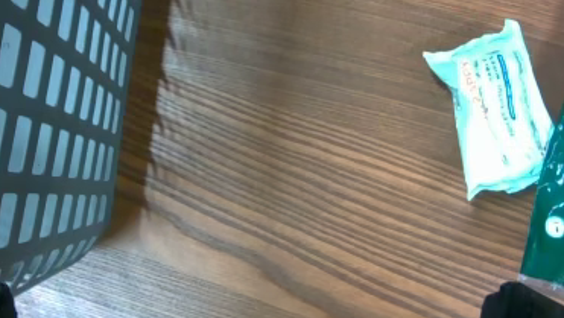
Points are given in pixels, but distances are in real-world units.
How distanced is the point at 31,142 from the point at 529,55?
1.221 feet

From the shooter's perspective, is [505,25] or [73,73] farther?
[505,25]

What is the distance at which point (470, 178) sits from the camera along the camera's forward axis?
14.66 inches

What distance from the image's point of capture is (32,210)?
25.2cm

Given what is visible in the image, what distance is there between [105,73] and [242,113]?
0.122 metres

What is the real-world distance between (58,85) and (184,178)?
0.555 ft

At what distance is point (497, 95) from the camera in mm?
366

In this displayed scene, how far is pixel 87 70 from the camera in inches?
11.68

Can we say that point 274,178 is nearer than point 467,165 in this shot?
No

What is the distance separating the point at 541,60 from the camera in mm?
403

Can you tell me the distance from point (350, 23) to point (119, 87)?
0.198 m

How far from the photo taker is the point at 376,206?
400 mm

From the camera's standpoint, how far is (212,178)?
0.411 metres

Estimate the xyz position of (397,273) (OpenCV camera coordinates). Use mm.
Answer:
(89, 88, 394)

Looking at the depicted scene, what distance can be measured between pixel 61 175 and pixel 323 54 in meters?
0.232

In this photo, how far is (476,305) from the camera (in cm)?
38.8

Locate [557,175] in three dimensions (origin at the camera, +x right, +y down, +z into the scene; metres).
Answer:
(0.199, 0.012, 0.367)

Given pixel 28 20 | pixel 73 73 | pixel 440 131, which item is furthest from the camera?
pixel 440 131

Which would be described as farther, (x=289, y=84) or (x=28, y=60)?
(x=289, y=84)

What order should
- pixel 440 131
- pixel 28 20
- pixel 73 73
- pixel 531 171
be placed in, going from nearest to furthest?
1. pixel 28 20
2. pixel 73 73
3. pixel 531 171
4. pixel 440 131

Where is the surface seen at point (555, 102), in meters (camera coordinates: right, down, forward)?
(0.217, -0.045, 0.399)

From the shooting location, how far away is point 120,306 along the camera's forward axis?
15.97 inches

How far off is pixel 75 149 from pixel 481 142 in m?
0.280
